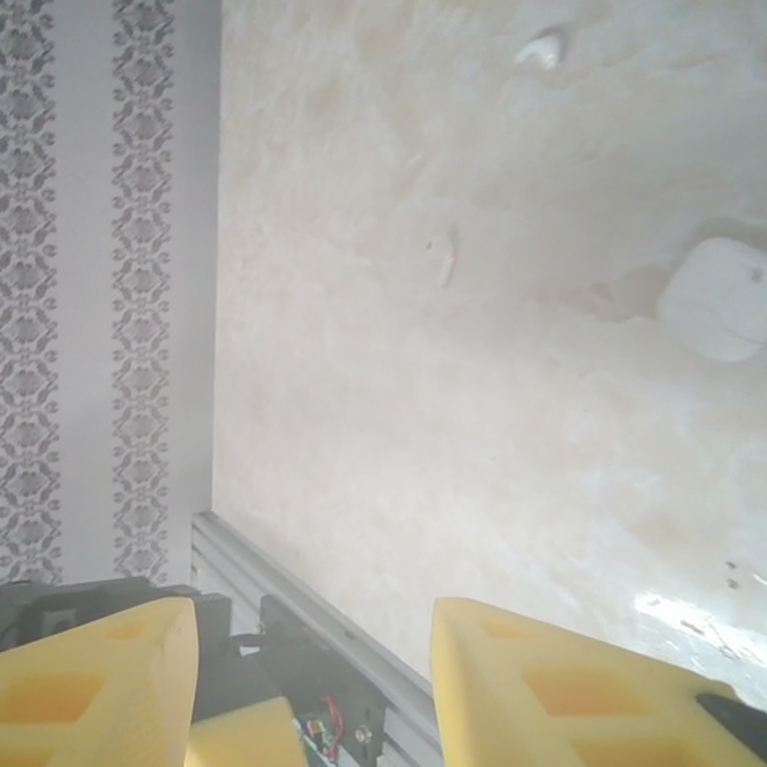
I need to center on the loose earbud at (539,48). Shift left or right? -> right
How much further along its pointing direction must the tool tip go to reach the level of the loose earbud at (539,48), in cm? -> 32.0
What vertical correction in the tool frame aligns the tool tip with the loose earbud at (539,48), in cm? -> up: 9.3
